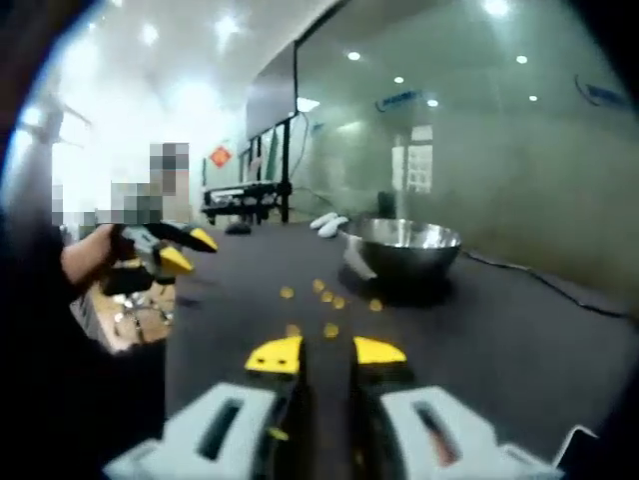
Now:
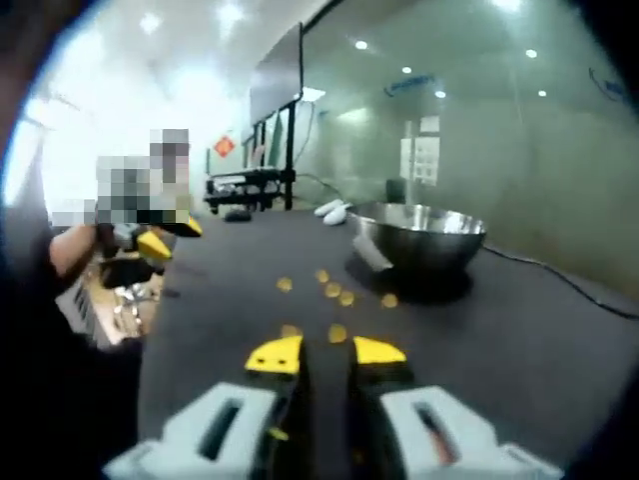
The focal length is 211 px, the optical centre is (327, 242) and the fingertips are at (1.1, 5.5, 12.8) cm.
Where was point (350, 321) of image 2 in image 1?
[342, 323]
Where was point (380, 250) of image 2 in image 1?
[366, 262]
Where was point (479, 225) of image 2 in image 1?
[455, 238]
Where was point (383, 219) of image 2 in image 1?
[371, 234]
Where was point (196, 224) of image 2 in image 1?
[210, 240]
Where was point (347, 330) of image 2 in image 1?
[339, 330]
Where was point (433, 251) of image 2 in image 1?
[414, 262]
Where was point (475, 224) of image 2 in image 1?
[452, 237]
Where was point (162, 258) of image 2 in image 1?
[182, 271]
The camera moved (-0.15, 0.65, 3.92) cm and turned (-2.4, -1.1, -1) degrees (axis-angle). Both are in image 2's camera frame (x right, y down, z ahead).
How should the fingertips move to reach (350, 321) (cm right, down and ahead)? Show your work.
Same point in image 1: (342, 323)
Lens distortion: small
With the camera's turn undone = (342, 323) rotated by (2.4, 1.1, 1) degrees = (345, 313)
Shift in y = 313 - 321 = -8 px, too small to triangulate
Estimated depth ≈ 19.4 cm
Right of the camera ≈ 2.2 cm
Down from the camera ≈ 7.7 cm
Offset = (right, down, depth) - fingertips = (2.2, 7.7, 19.4) - (1.1, 5.5, 12.8) = (1.1, 2.2, 6.6) cm
If I closed now, would that point be between the fingertips? no
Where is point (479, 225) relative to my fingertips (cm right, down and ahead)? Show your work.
Same point in image 1: (455, 238)
Lens distortion: too large to triangulate
Estimated depth ≈ 24.3 cm
Right of the camera ≈ 21.8 cm
Down from the camera ≈ -2.4 cm
Offset = (right, down, depth) - fingertips = (21.8, -2.4, 24.3) - (1.1, 5.5, 12.8) = (20.7, -7.9, 11.5) cm
If I closed now, would that point be between the fingertips? no
